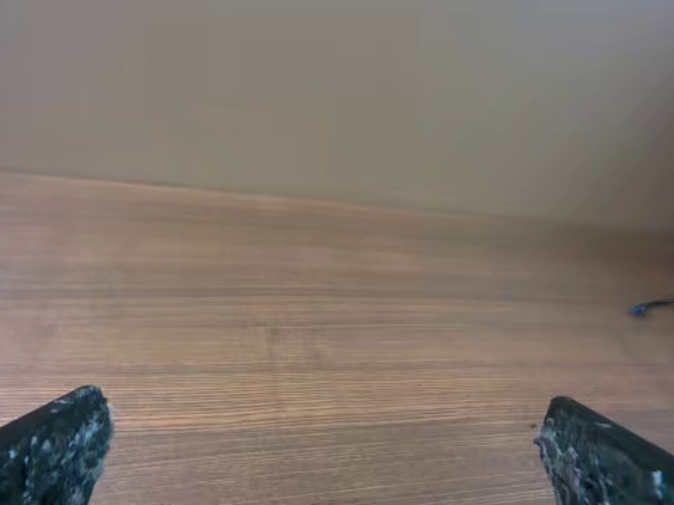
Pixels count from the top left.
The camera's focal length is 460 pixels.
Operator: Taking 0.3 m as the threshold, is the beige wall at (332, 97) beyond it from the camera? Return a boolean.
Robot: True
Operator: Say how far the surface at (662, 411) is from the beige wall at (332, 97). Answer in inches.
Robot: Around 19.0 in
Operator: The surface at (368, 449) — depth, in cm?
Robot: Around 30.2 cm
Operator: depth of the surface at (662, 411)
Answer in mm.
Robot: Around 397 mm
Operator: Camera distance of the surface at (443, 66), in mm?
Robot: Around 594 mm
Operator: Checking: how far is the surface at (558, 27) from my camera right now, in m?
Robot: Around 0.600 m
